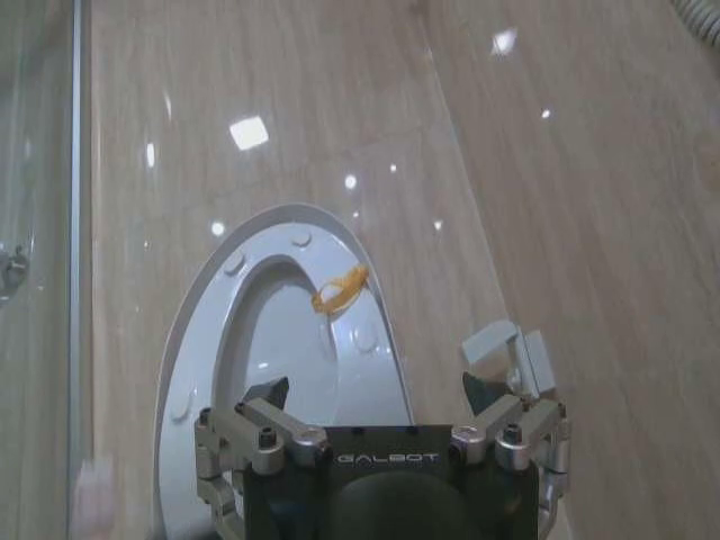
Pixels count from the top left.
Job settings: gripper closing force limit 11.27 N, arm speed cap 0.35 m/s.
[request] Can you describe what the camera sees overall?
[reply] A raised toilet seat and lid are seen against a beige tiled wall, with a small yellow strip resting on the seat. The dark and silver gripper reaches in from the bottom of the view. A glass panel is at the left, and bright light reflections show on the shiny tiles.
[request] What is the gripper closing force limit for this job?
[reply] 11.27 N
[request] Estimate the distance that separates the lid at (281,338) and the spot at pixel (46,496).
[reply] about 63.8 cm
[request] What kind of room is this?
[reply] It looks like a bathroom with shiny tiles.
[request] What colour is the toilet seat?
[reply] The toilet seat is white.
